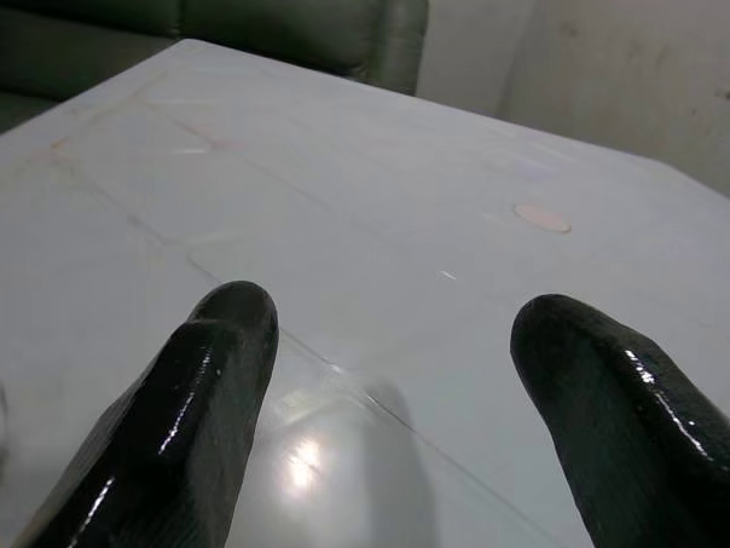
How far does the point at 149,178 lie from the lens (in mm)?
319

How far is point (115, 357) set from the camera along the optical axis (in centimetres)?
18.8

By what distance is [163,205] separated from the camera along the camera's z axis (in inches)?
11.57

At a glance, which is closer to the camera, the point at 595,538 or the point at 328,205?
the point at 595,538

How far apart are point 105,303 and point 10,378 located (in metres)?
0.050

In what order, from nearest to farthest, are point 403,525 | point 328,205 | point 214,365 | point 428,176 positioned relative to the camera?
point 214,365 < point 403,525 < point 328,205 < point 428,176

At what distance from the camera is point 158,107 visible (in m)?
0.438

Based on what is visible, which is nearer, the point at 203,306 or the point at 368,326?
the point at 203,306

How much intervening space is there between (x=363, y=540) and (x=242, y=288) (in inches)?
3.91

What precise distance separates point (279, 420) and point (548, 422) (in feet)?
0.371

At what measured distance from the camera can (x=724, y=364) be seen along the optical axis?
288mm

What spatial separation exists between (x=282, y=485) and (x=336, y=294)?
0.373 feet

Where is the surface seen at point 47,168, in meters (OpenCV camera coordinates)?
(-0.192, -0.064, 0.300)

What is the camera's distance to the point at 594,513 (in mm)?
77

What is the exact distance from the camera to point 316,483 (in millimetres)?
164

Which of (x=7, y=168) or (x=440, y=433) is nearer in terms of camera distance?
(x=440, y=433)

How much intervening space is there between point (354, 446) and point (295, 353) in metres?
0.051

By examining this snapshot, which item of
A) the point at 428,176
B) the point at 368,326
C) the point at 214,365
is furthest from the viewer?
the point at 428,176

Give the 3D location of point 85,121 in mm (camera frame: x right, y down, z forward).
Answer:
(-211, -115, 374)

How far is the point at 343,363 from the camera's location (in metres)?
0.215

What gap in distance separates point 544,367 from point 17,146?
13.79 inches

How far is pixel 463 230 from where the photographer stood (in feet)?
1.196

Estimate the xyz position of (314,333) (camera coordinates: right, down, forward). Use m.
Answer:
(-0.022, 0.027, 0.228)
